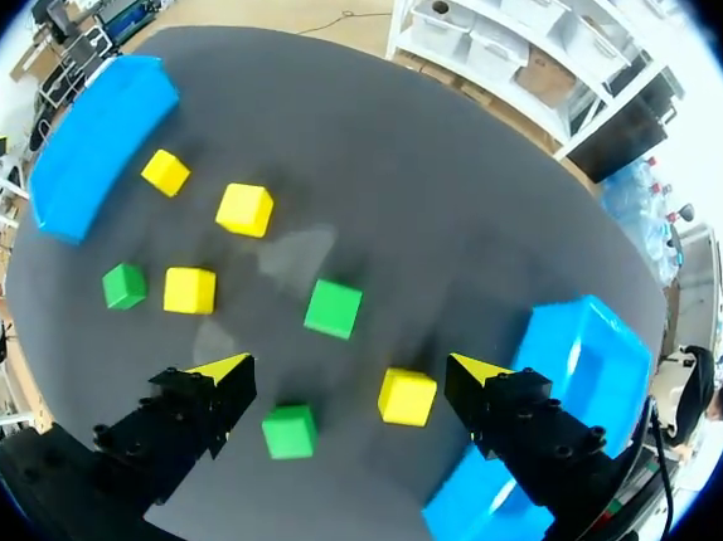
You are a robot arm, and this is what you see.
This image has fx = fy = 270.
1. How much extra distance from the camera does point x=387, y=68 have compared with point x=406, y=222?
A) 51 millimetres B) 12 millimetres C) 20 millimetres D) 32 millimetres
D
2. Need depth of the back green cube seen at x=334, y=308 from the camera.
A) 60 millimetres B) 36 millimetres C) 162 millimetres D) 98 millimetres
C
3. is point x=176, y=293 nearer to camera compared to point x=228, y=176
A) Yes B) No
A
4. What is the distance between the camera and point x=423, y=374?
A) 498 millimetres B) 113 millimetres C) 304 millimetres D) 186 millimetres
D
